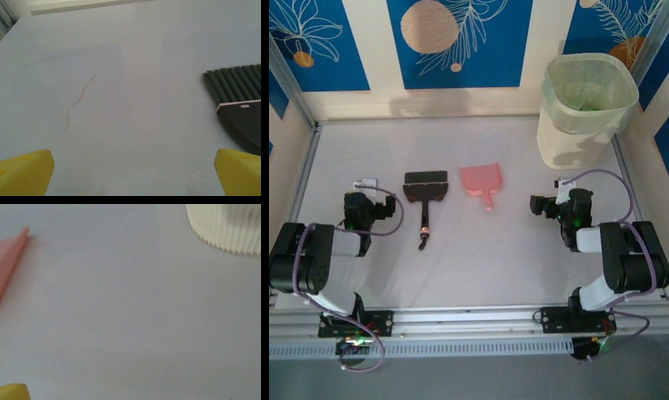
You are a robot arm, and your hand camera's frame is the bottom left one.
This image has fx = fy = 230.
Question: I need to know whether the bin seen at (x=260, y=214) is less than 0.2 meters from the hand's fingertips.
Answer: Yes

